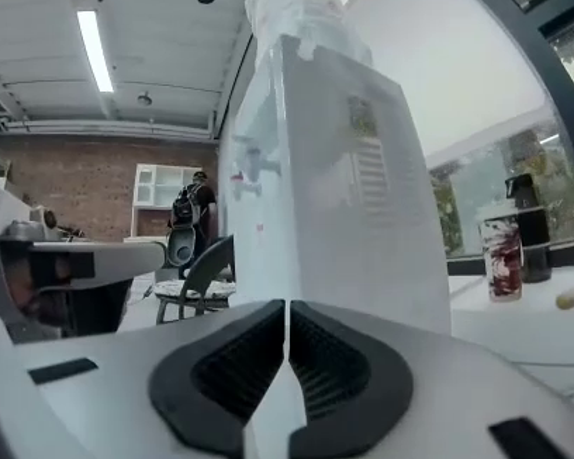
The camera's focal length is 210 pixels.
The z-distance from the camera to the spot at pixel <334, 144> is 0.2 meters.
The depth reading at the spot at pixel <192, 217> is 2.2 meters.
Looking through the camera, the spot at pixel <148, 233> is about 2.9 meters away.
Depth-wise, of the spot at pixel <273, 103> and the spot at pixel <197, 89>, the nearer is the spot at pixel <273, 103>.
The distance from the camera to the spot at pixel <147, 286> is 2.4 meters.
